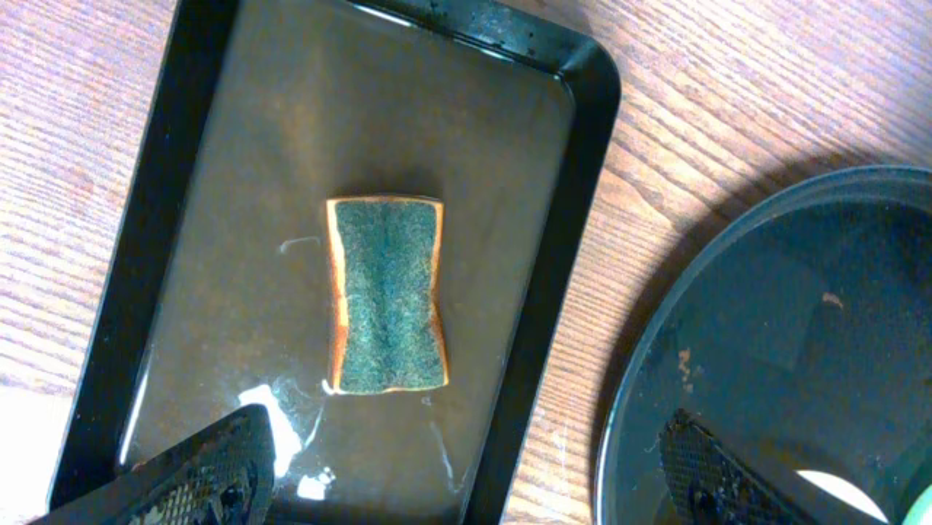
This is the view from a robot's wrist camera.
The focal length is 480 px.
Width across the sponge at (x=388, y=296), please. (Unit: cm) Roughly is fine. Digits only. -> 5
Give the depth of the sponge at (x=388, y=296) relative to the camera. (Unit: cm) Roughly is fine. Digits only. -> 22
